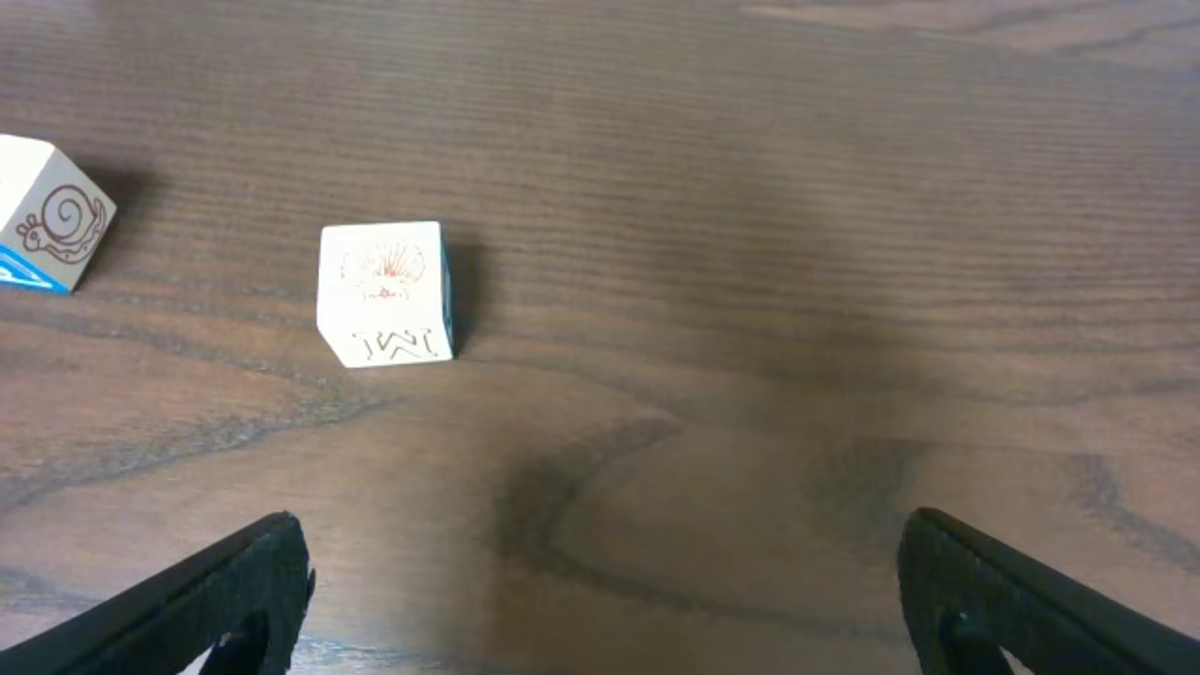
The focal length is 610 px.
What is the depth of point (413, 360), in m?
0.17
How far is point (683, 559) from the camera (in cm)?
16.0
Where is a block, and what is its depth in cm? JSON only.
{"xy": [57, 209], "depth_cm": 16.0}
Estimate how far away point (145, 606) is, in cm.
6.7
